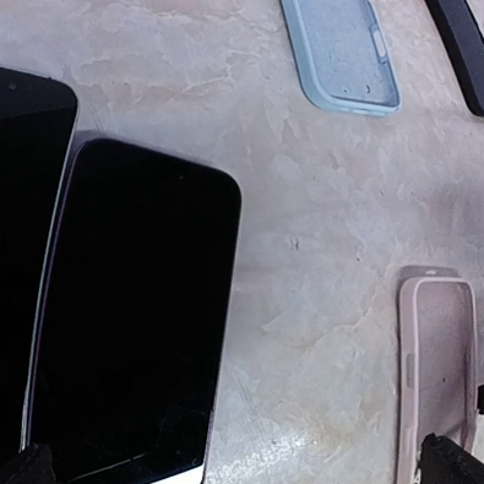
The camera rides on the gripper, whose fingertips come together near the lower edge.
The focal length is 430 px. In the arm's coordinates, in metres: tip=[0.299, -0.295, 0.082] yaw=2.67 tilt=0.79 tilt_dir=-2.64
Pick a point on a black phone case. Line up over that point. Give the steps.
Black phone case: at (452, 15)
Going straight down, the gripper lands at: (147, 419)
Error right in the picture ≈ 0.268 m
Error up in the picture ≈ 0.303 m
Picture right, in the arm's axes = (cos(yaw), sin(yaw)) = (cos(2.67), sin(2.67)) = (-0.891, 0.454)
Picture up, in the arm's axes = (-sin(yaw), cos(yaw)) = (-0.454, -0.891)
Move = error right · picture right + error up · picture up = 0.268 · (-0.891, 0.454) + 0.303 · (-0.454, -0.891) = (-0.376, -0.148) m
Goal = tip + move = (0.299, -0.295) + (-0.376, -0.148) = (-0.077, -0.443) m
Distance to move = √((-0.376)² + (-0.148)²) = 0.404 m
Lined up already (within 0.02 m)? 0.404 ≥ 0.02, so no
